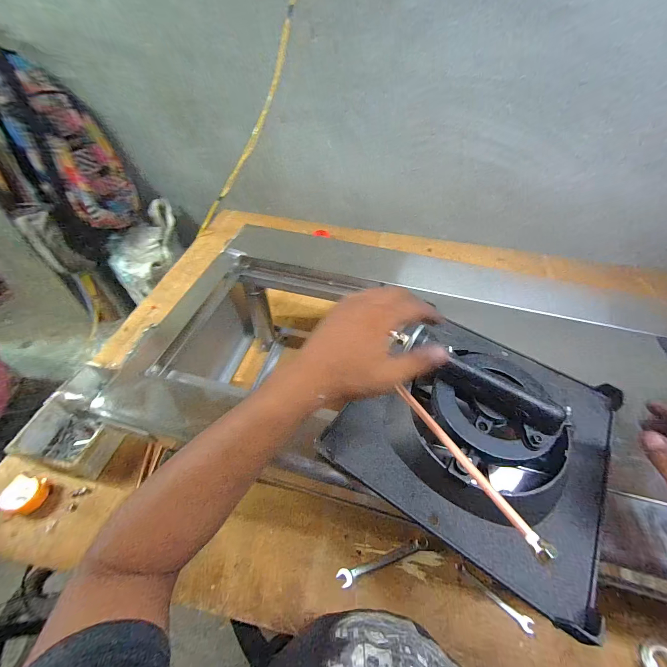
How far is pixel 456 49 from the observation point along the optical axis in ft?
2.698

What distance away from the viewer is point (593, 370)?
498 mm

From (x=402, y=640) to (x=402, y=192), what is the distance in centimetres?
116.7

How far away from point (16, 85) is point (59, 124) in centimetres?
11.5

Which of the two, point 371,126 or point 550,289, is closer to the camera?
point 550,289

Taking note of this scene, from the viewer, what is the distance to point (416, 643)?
306 millimetres

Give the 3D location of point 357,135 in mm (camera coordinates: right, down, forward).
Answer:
(81, -640, 1015)

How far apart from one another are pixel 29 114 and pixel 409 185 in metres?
1.212

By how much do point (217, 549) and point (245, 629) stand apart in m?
0.125

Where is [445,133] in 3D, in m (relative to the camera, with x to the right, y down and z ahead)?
(0.349, -0.620, 0.970)

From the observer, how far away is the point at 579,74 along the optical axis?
79.5 cm

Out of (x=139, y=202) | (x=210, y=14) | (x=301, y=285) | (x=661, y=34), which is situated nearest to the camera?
(x=301, y=285)

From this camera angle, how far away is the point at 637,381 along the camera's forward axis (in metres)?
0.452

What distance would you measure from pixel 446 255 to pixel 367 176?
1.308 ft

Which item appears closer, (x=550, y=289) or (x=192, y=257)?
(x=550, y=289)

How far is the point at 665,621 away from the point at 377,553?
48.2 cm

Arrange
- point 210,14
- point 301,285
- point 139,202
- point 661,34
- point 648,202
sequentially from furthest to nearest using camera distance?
1. point 139,202
2. point 648,202
3. point 210,14
4. point 661,34
5. point 301,285

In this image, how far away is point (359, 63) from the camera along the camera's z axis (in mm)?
887

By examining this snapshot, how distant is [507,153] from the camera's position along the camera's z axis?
0.951 metres

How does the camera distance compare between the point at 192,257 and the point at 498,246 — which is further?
the point at 498,246

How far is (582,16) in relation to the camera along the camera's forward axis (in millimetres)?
729

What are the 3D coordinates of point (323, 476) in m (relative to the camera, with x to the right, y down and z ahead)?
(-0.012, 0.171, 0.359)

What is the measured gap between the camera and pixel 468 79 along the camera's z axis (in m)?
0.859
